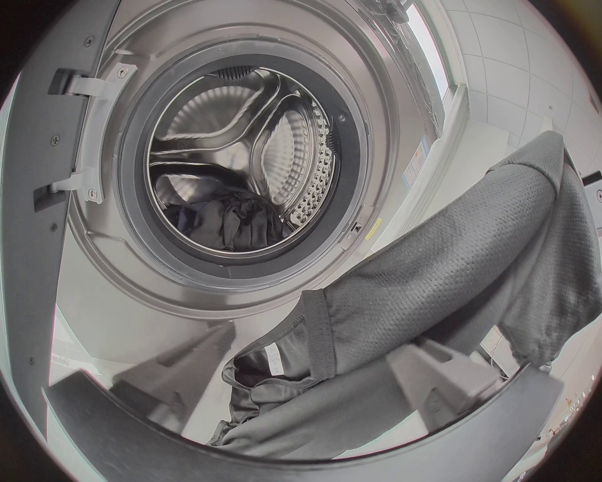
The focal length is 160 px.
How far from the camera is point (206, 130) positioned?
30.6cm

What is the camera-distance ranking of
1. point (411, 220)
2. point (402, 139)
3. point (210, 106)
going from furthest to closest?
point (411, 220) > point (210, 106) > point (402, 139)

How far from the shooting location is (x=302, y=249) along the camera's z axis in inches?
11.88

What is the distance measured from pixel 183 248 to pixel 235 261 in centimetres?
9.3

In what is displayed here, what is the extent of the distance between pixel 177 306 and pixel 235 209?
0.213 metres

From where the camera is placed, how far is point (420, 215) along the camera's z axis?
1766 mm

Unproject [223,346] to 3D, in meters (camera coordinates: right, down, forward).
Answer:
(-0.170, 0.235, 0.299)

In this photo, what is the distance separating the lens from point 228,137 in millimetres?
334

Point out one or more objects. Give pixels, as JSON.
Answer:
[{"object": "garment", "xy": [438, 252]}]

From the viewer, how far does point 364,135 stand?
0.192 metres

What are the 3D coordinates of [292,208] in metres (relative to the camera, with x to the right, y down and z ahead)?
(-0.029, -0.106, 0.528)

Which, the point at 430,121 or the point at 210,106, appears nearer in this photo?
the point at 430,121

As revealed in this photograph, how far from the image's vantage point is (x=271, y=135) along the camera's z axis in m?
0.387

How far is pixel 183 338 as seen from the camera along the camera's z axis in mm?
230

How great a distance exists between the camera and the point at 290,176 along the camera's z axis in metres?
0.480

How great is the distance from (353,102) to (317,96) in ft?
0.193

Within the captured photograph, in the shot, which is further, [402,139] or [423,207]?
[423,207]

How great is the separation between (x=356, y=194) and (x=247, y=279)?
221mm
